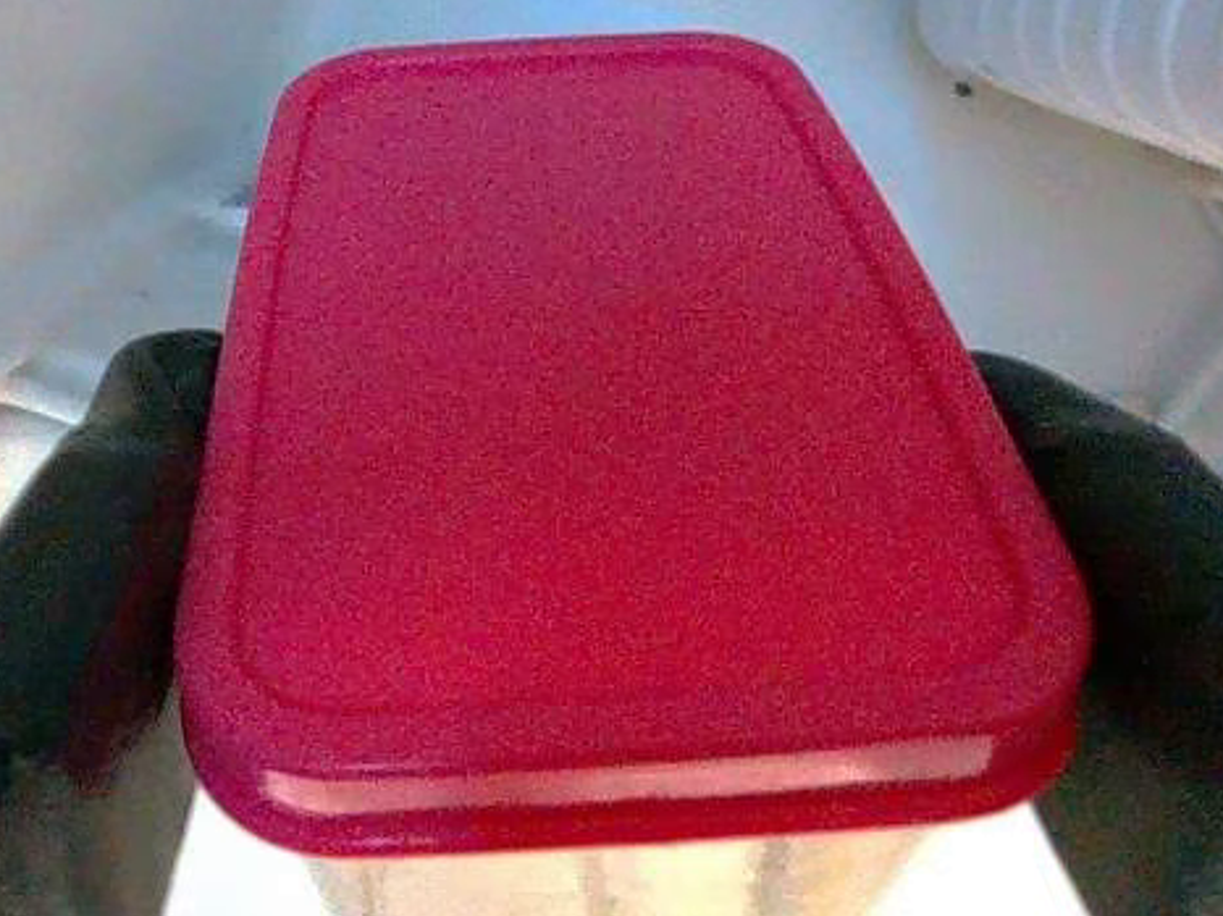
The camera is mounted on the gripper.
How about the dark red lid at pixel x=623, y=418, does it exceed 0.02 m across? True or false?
True

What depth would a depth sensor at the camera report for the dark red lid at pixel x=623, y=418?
Approx. 0.076 m

